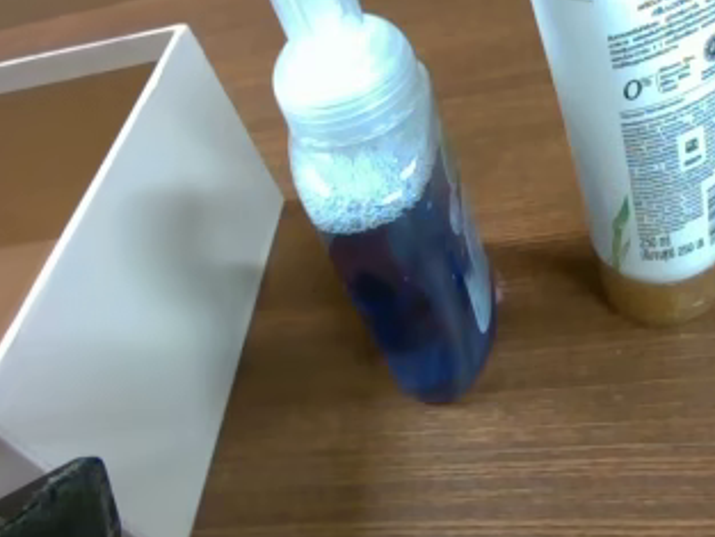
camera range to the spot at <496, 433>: 25.9 centimetres.
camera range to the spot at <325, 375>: 30.4 centimetres.
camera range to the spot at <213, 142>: 32.8 centimetres.
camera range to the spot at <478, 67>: 41.7 centimetres.
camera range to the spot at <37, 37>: 65.6 centimetres.
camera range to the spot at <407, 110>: 20.7 centimetres.
